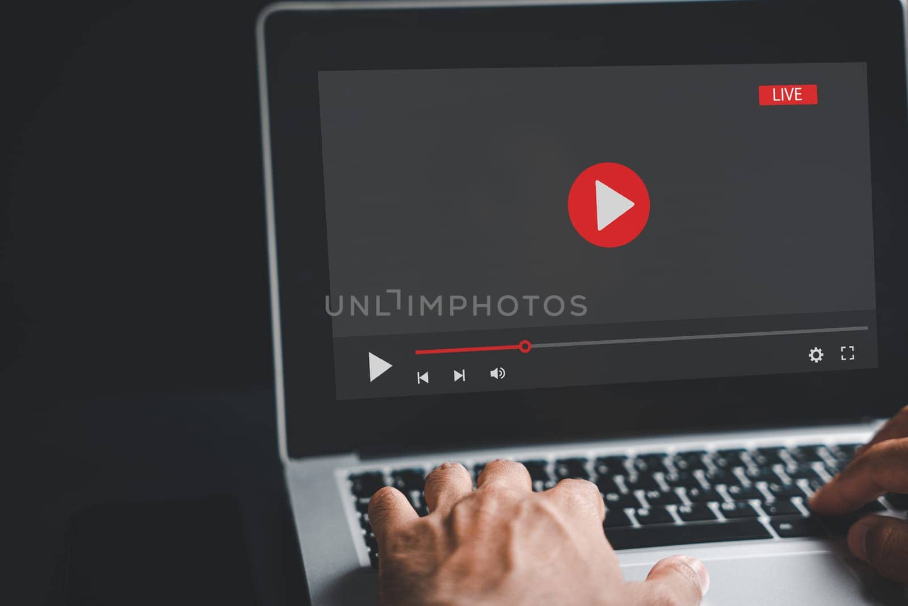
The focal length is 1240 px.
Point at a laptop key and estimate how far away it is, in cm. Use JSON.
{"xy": [688, 534], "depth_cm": 56.9}
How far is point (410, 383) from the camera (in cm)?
64.3
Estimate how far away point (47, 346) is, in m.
0.74
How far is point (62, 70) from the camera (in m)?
0.72
